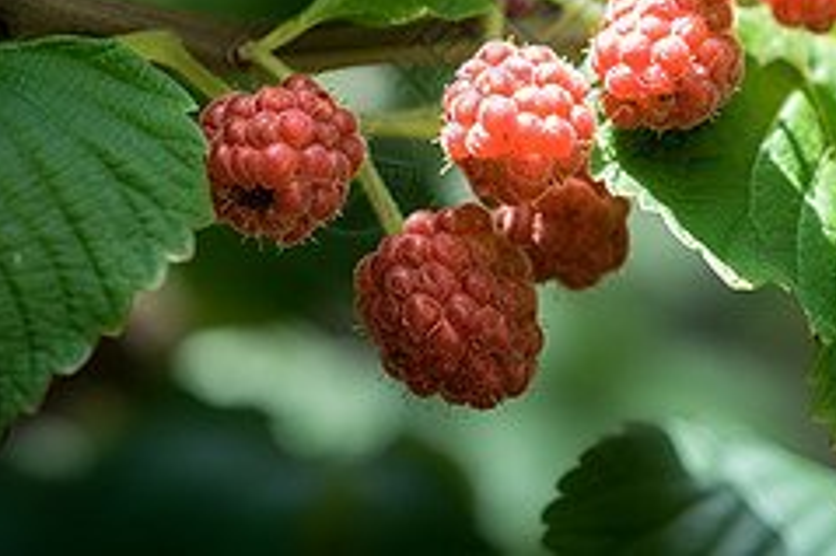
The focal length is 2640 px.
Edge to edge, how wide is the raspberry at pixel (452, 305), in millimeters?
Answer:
roughly 18 mm
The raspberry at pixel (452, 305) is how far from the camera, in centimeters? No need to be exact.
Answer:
roughly 24 cm
